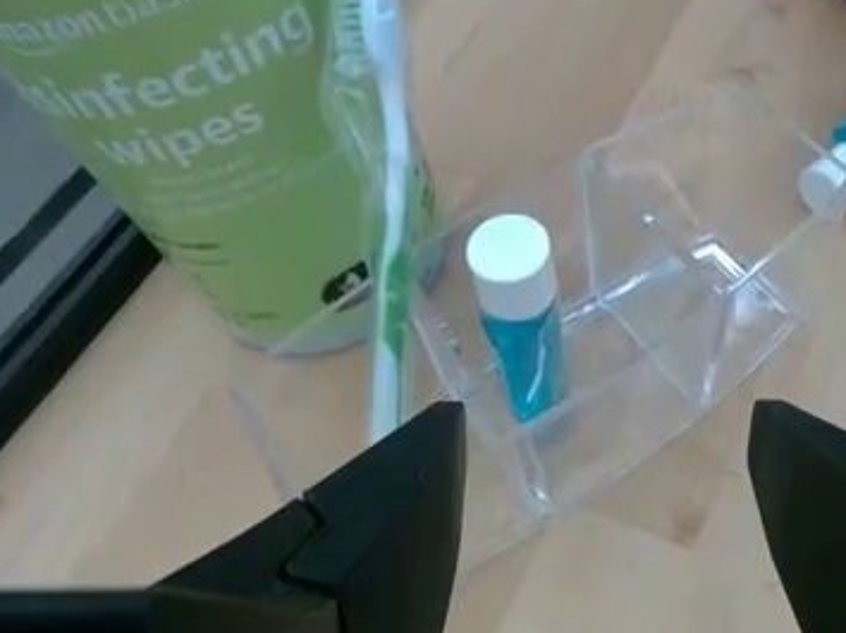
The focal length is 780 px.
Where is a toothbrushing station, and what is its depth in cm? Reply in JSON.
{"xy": [658, 321], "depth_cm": 29.3}
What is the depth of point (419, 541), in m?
0.081
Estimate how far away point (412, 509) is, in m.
0.077
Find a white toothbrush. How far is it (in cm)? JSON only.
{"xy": [388, 166], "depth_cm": 19.8}
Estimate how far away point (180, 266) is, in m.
0.257
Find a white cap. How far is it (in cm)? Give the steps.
Position in the image: (512, 256)
Opposite edges: (501, 215), (519, 316)
Apparent size = sqrt((519 - 501)^2 + (316 - 215)^2) = 103 px
True size ≈ 2.7 cm
Distance = focal length * true size / apparent size = 780 * 2.7 / 103 = 20.4 cm
